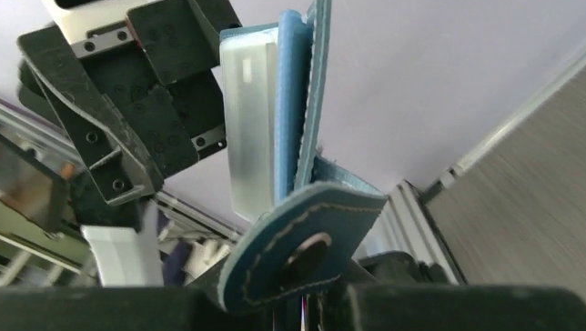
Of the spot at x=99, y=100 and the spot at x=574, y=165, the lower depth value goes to the spot at x=99, y=100.
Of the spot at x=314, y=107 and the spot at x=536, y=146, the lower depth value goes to the spot at x=314, y=107.
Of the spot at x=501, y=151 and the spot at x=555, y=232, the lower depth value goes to the spot at x=555, y=232.
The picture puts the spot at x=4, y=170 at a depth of 59.9 cm.
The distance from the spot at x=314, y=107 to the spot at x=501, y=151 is 58.7 cm.
